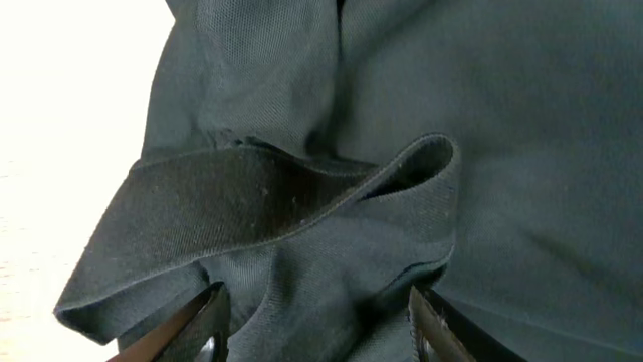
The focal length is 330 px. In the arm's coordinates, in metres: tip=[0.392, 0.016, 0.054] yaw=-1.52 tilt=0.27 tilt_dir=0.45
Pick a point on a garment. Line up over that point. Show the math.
Garment: pixel (394, 139)
Spot straight below the gripper: (334, 225)
Error right in the image ≈ 0.026 m
Error up in the image ≈ 0.042 m
Image right, in the arm's axes = (cos(yaw), sin(yaw)) = (cos(-1.52), sin(-1.52)) = (0.051, -0.999)
Image up, in the arm's axes = (-sin(yaw), cos(yaw)) = (0.999, 0.051)
Move = error right × image right + error up × image up = 0.026 × (0.051, -0.999) + 0.042 × (0.999, 0.051) = (0.043, -0.024) m
Goal = tip + move = (0.392, 0.016) + (0.043, -0.024) = (0.435, -0.008) m
Length of the move = √(0.043² + (-0.024)²) = 0.049 m
Lined up already (within 0.02 m)? 0.049 ≥ 0.02, so no
